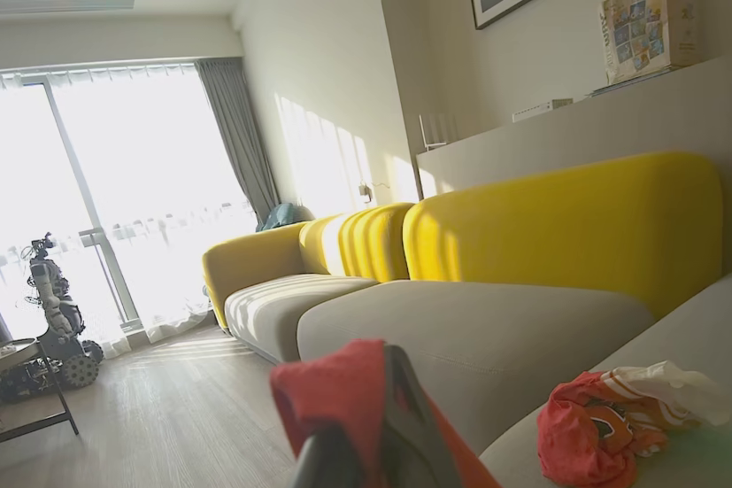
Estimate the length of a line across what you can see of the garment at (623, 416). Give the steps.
True span ≈ 19.8 cm
Edges: (543, 472), (688, 372)
Span in pixels = sqrt((688 - 543)^2 + (472 - 372)^2) = 176 px
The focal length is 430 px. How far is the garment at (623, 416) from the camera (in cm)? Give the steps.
Distance = focal length * true span / span in pixels = 430 * 19.8 / 176 = 48.4 cm
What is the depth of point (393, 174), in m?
2.502
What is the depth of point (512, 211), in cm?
146.2
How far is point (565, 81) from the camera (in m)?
1.848
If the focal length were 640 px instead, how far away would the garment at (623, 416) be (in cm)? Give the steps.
Distance = focal length * true span / span in pixels = 640 * 19.8 / 176 = 72.0 cm
